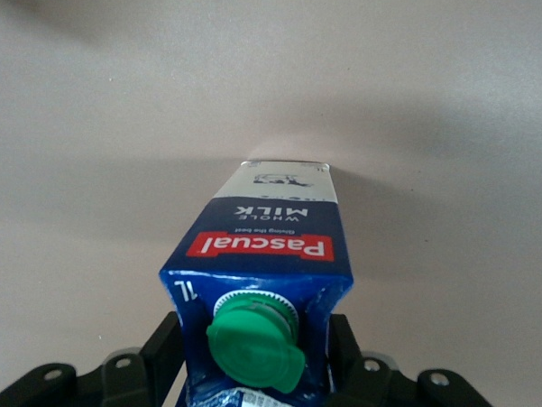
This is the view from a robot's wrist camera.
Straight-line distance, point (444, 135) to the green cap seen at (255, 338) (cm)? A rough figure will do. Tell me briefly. The actual distance between point (444, 135) and the green cap seen at (255, 338) is close to 25cm.
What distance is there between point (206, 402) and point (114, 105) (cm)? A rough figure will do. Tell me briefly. The vector from point (206, 402) to point (114, 105) has a length of 25cm.
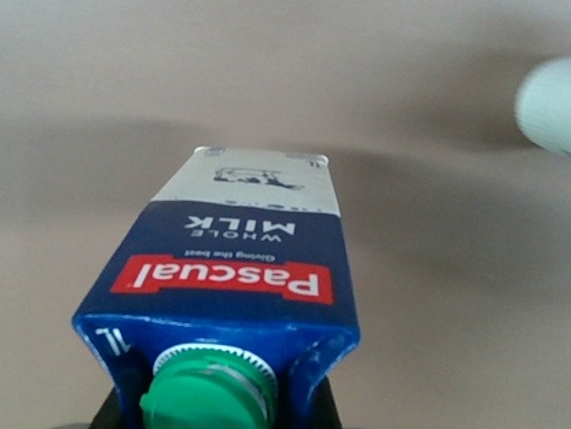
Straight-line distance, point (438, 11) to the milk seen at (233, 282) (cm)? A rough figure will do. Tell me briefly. The actual distance between point (438, 11) and the milk seen at (233, 282) is close to 37cm.
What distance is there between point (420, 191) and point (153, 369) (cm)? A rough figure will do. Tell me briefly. The vector from point (420, 191) to point (153, 369) has a length of 39cm.
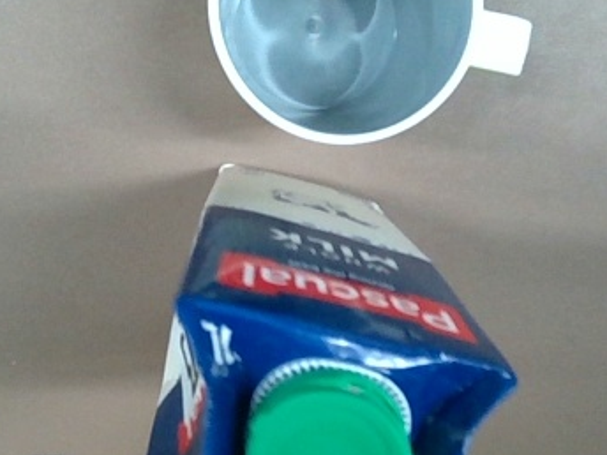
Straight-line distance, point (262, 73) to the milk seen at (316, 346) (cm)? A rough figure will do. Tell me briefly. The actual distance between point (262, 73) and the milk seen at (316, 346) is close to 19cm.
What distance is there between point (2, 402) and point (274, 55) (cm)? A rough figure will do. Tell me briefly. The vector from point (2, 402) to point (274, 55) has a length of 21cm.
